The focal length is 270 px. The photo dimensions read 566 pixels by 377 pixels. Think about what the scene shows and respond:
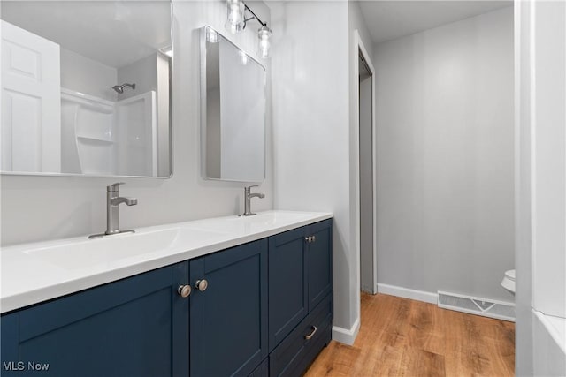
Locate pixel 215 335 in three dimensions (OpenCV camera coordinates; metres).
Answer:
(-0.22, 0.48, 0.87)

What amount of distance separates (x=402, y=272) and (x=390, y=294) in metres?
0.25

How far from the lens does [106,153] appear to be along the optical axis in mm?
1074

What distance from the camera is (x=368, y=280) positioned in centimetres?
266

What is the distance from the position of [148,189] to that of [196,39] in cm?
87

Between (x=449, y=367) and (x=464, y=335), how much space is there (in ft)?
1.47

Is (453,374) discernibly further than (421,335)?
No

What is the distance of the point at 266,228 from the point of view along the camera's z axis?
118 cm

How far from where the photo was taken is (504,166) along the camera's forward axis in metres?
2.18

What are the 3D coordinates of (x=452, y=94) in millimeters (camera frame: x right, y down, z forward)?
(1482, -828, 2369)

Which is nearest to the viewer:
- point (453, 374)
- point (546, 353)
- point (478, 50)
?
point (546, 353)

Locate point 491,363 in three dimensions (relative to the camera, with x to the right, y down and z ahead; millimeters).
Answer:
(1223, 1029, 1591)

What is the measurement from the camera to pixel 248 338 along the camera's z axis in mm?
1032

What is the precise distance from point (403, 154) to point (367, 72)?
86 cm

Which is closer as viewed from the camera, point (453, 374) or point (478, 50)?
point (453, 374)

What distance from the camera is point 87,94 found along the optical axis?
103 cm

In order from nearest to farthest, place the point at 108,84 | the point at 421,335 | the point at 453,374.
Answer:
the point at 108,84 < the point at 453,374 < the point at 421,335

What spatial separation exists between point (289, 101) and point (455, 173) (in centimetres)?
158

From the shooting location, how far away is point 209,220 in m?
1.49

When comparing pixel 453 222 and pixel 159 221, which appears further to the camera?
pixel 453 222

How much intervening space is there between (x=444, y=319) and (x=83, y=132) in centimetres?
262

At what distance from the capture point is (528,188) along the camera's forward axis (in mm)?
701

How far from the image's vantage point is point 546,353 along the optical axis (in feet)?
2.00
